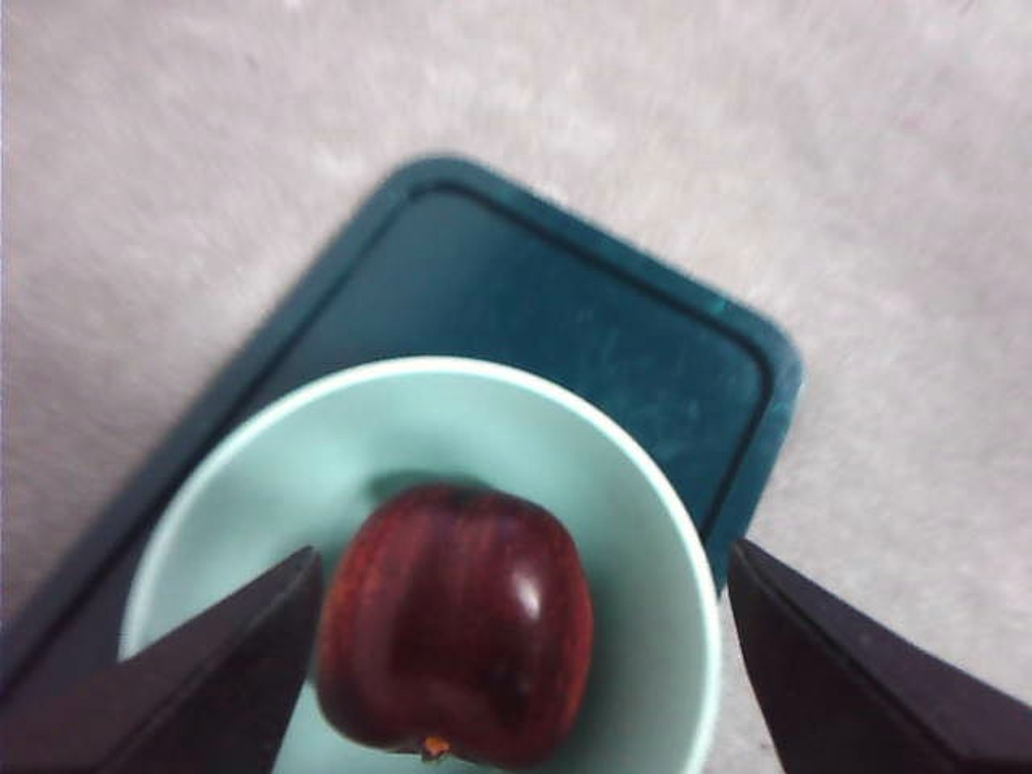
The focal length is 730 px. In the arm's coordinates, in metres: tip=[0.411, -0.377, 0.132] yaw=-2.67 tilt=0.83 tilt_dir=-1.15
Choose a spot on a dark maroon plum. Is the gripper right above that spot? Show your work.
Dark maroon plum: pixel (455, 624)
Going straight down, the gripper lands at: (521, 612)
Offset right in the image: about -0.015 m
Offset up in the image: about -0.003 m
Image right, in the arm's axes = (cos(yaw), sin(yaw)) = (cos(-2.67), sin(-2.67)) = (-0.891, -0.454)
Image up, in the arm's axes = (-sin(yaw), cos(yaw)) = (0.454, -0.891)
Move = offset right * image right + offset up * image up = -0.015 * (-0.891, -0.454) + (-0.003) * (0.454, -0.891) = (0.012, 0.009) m
New position = tip + move = (0.411, -0.377) + (0.012, 0.009) = (0.423, -0.368) m
Length of the move = sqrt(0.012^2 + 0.009^2) = 0.015 m
Lined up (within 0.02 m)? 0.015 < 0.02, so yes
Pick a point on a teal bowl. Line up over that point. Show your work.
Teal bowl: pixel (645, 532)
Going straight down, the gripper lands at: (521, 612)
Offset right in the image: about 0.031 m
Offset up in the image: about 0.022 m
Image right, in the arm's axes = (cos(yaw), sin(yaw)) = (cos(-2.67), sin(-2.67)) = (-0.891, -0.454)
Image up, in the arm's axes = (-sin(yaw), cos(yaw)) = (0.454, -0.891)
Move = offset right * image right + offset up * image up = 0.031 * (-0.891, -0.454) + 0.022 * (0.454, -0.891) = (-0.018, -0.034) m
New position = tip + move = (0.411, -0.377) + (-0.018, -0.034) = (0.393, -0.411) m
Length of the move = sqrt((-0.018)^2 + (-0.034)^2) = 0.038 m
Lined up before the move (within 0.02 m)? 0.038 >= 0.02, so no
